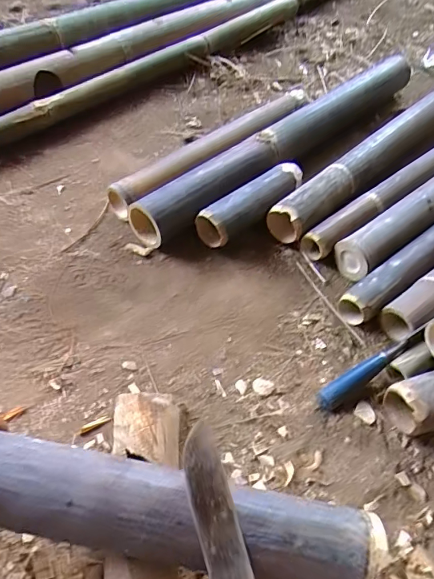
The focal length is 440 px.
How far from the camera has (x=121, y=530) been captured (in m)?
0.361

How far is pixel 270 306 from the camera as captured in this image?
64.0 centimetres

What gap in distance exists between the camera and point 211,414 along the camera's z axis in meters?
0.529

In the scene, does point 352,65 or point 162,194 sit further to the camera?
point 352,65

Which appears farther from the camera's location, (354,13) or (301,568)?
(354,13)

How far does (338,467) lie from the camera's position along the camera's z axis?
1.666 ft

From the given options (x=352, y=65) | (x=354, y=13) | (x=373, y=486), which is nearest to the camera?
(x=373, y=486)

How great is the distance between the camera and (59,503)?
360mm

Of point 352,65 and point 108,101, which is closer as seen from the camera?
point 108,101

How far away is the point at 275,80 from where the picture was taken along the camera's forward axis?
101.3 centimetres

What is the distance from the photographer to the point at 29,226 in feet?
2.219

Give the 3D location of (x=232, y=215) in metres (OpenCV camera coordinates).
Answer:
(0.024, -0.111, 0.665)

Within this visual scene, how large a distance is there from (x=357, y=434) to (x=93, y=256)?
0.433 meters

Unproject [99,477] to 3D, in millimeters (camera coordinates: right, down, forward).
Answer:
(-99, 159, 374)

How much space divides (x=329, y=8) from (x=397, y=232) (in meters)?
0.919

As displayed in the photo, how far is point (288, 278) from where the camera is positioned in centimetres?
67.9

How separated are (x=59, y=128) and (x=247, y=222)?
1.342 feet

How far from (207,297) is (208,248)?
0.292ft

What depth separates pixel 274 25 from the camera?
111.3cm

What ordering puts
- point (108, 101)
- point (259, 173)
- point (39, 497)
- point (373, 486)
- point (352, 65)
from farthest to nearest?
1. point (352, 65)
2. point (108, 101)
3. point (259, 173)
4. point (373, 486)
5. point (39, 497)

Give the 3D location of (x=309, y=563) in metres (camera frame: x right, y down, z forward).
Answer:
(0.077, 0.227, 0.367)

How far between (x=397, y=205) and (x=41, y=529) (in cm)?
66.5

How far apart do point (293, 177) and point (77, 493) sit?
0.569 metres
